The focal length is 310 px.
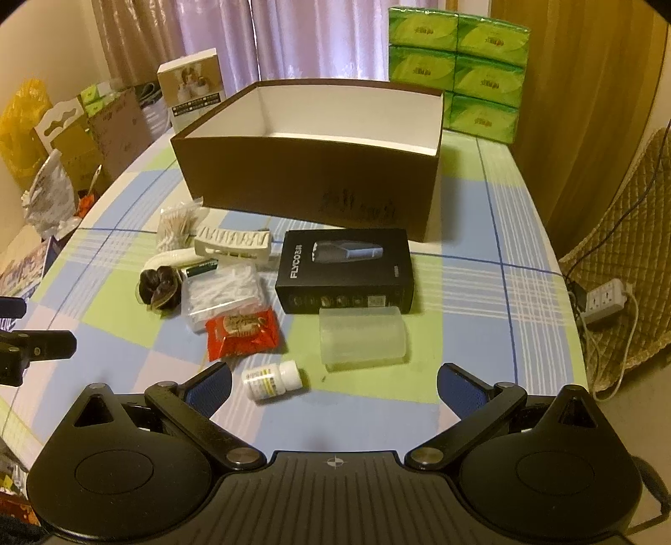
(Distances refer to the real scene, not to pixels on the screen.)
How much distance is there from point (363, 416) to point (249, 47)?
1.57 metres

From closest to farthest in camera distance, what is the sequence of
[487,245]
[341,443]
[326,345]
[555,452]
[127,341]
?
1. [555,452]
2. [341,443]
3. [326,345]
4. [127,341]
5. [487,245]

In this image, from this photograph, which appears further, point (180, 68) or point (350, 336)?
point (180, 68)

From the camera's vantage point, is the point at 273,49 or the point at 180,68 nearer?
the point at 180,68

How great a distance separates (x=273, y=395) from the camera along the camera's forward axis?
0.25m

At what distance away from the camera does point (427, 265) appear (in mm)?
340

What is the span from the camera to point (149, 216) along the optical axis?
43.6 cm

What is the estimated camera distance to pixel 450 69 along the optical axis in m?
0.44

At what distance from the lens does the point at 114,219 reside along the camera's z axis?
44.5cm

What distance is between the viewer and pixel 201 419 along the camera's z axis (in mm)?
70

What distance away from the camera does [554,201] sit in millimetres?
697

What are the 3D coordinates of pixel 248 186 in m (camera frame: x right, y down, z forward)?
(-0.109, -0.132, 0.372)

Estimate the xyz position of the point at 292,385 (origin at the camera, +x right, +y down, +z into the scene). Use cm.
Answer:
(-3.5, 7.8, 24.8)

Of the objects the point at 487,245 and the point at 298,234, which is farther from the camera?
the point at 487,245

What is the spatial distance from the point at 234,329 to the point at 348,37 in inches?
56.20

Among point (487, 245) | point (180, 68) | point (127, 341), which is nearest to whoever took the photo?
point (127, 341)

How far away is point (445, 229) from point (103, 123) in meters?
1.30

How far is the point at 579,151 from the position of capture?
1.830 ft

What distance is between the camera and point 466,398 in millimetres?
103

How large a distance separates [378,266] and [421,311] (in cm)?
6.6

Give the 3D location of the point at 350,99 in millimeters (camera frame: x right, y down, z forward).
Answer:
(27, -322, 461)

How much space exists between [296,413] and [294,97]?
0.51 metres

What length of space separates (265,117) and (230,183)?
0.25 metres
